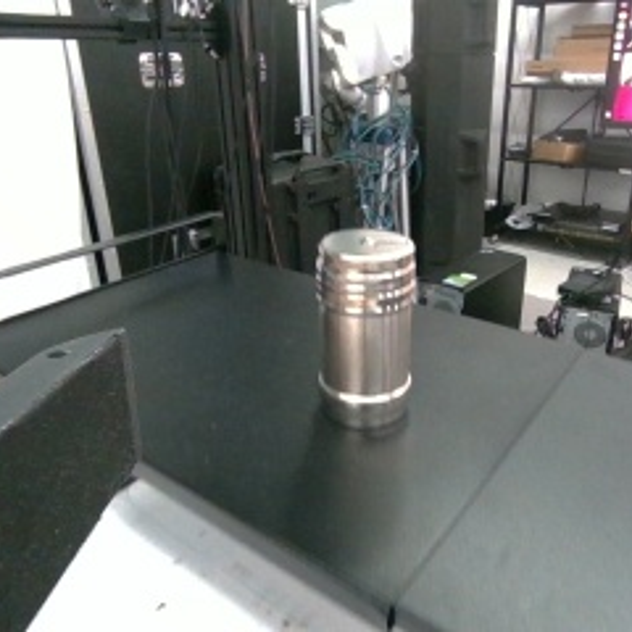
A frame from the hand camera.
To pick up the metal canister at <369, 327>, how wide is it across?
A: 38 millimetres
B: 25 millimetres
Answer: A
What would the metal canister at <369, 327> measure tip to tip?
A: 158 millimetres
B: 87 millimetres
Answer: B
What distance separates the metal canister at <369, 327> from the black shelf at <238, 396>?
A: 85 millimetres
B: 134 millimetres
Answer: A
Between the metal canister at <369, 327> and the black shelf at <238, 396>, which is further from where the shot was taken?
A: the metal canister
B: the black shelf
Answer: B
